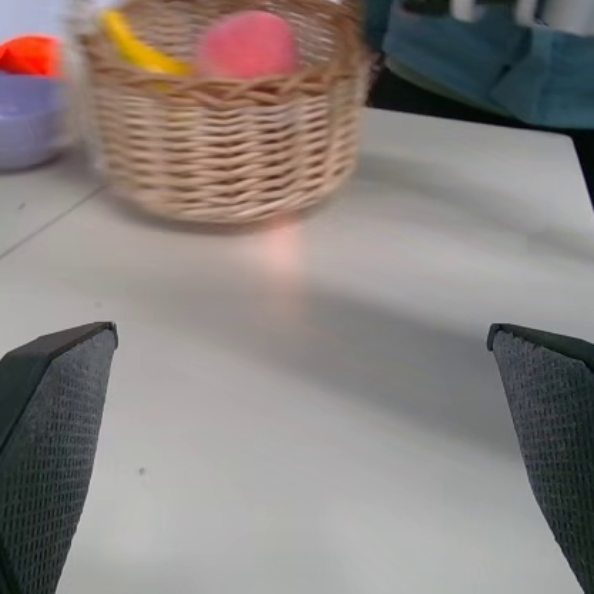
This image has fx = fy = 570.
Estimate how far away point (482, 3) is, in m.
0.298
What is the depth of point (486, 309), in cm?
33.3
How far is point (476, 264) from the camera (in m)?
0.376
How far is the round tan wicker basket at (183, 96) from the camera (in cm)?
38.2
